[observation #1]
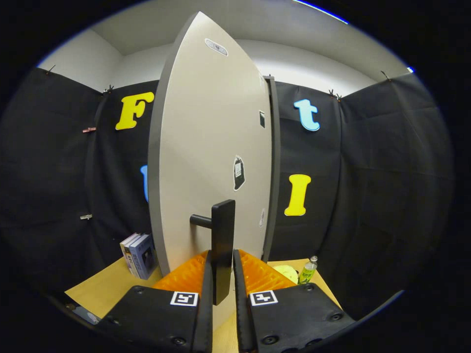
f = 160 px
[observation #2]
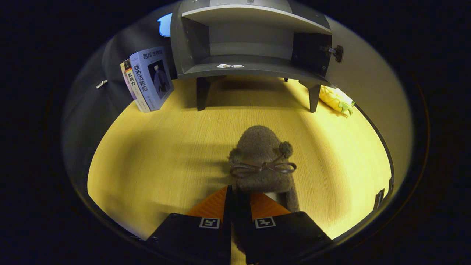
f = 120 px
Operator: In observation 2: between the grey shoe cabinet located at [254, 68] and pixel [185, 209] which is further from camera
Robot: It's the grey shoe cabinet located at [254, 68].
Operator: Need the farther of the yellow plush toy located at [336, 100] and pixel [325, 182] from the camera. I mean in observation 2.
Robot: The yellow plush toy located at [336, 100], it's more distant.
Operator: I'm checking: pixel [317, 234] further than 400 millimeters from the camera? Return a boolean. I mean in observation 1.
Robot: true
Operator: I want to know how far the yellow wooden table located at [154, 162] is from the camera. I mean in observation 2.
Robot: Its depth is about 192 millimeters.
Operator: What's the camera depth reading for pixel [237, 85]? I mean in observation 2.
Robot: That's 383 millimeters.
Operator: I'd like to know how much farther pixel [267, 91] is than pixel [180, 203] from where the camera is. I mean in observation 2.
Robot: Around 206 millimeters deeper.
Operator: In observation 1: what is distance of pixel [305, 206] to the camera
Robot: The camera is 929 millimeters from pixel [305, 206].
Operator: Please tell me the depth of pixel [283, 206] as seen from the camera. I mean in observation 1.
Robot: The depth is 923 millimeters.
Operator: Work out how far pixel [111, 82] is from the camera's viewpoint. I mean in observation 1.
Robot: 761 millimeters from the camera.
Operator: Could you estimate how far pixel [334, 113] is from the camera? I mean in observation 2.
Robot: It's 296 millimeters away.
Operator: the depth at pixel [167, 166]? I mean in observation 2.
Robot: 187 millimeters from the camera.
